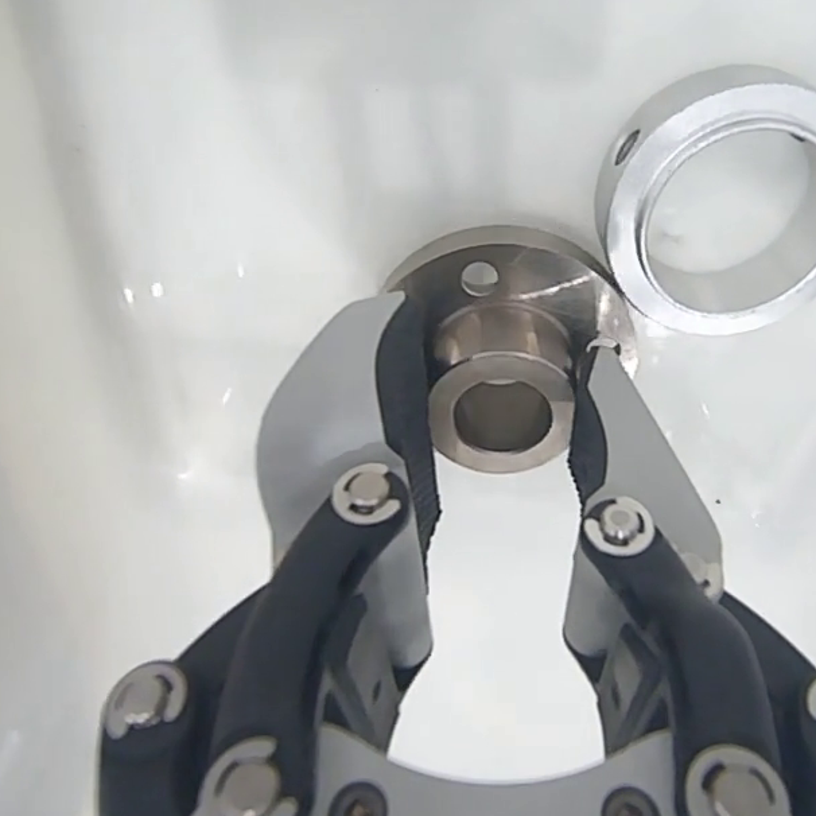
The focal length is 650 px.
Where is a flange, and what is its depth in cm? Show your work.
Location: (512, 306)
Edges: (485, 227), (555, 455)
Size in the image = √((555 − 485)² + (455 − 227)²) = 239 px
True size ≈ 4.9 cm
Distance = focal length × true size / size in the image = 650 × 4.9 / 239 = 13.3 cm
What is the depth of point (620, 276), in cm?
12.3
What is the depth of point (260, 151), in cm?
12.1
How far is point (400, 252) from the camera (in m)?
0.13
